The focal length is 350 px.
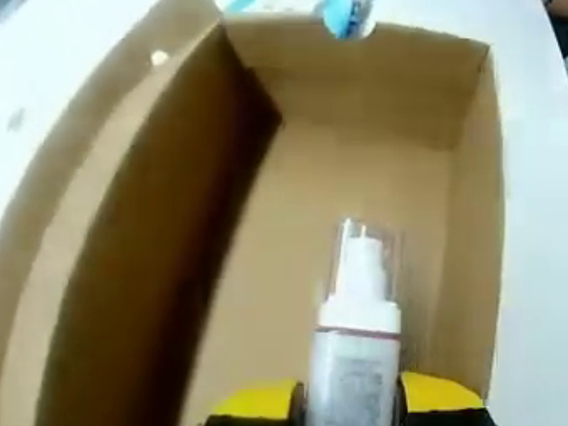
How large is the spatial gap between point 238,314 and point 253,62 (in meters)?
0.151

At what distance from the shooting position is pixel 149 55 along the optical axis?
23.9 centimetres

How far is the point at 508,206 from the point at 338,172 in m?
0.117

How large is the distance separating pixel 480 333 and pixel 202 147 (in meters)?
0.167

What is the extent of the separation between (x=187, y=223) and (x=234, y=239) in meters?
0.034

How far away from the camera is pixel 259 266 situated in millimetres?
205

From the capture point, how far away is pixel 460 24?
294 millimetres

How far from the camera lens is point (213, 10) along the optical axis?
0.620ft

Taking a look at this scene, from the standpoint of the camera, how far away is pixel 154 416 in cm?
16.6

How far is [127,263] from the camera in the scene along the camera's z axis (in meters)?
0.154

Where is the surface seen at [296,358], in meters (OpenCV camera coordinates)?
(0.005, 0.077, 0.177)

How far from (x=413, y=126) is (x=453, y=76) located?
52 mm

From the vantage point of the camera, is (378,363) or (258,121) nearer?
(378,363)

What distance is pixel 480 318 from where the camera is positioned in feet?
0.344

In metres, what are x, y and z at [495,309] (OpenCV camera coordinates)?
(0.065, 0.030, 0.092)

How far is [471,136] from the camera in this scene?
0.551 feet

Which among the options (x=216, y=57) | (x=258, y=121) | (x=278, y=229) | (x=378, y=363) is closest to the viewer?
(x=378, y=363)

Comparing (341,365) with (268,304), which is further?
(268,304)

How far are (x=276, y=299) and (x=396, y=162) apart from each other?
117 mm

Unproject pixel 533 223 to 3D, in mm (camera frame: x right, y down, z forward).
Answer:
(162, 6, 189)

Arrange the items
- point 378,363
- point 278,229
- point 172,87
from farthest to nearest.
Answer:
point 278,229, point 172,87, point 378,363

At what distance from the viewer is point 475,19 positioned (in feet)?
0.973

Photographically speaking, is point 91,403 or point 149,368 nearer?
point 91,403
